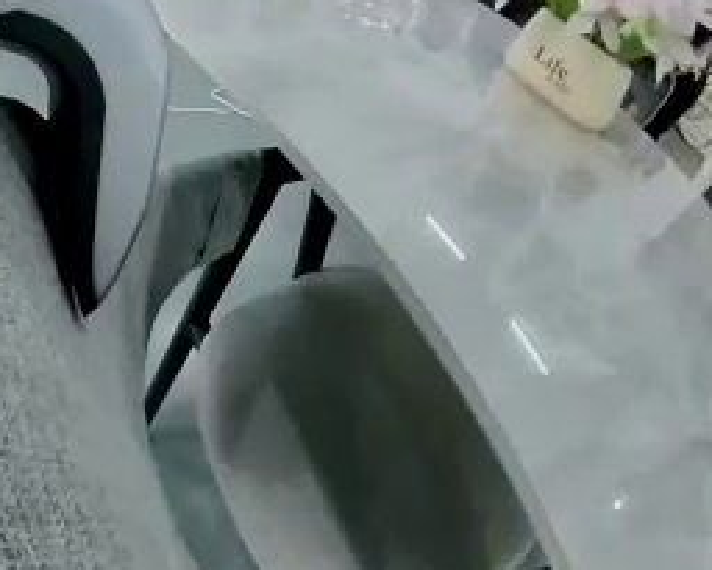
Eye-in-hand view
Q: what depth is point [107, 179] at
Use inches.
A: It's roughly 4.9 inches from the lens.
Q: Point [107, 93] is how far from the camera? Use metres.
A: Close to 0.113 metres.
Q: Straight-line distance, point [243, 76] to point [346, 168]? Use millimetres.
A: The distance is about 101 millimetres.
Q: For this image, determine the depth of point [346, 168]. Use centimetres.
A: The camera is 24.2 centimetres from point [346, 168].
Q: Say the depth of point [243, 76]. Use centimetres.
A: Around 27.2 centimetres.
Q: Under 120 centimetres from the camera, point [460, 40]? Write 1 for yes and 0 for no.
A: 1
